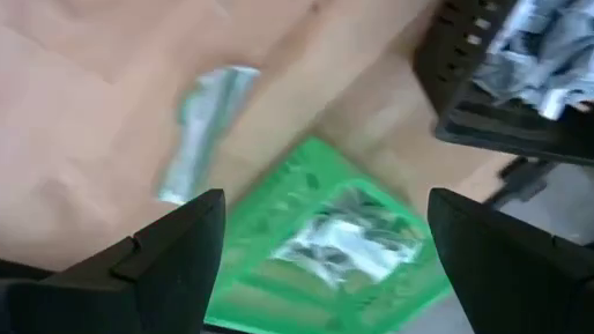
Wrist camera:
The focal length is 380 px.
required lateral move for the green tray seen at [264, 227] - Left
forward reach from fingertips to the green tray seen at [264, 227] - 2.1 inches
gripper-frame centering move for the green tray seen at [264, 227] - Left 0.9 inches, then down 1.8 inches
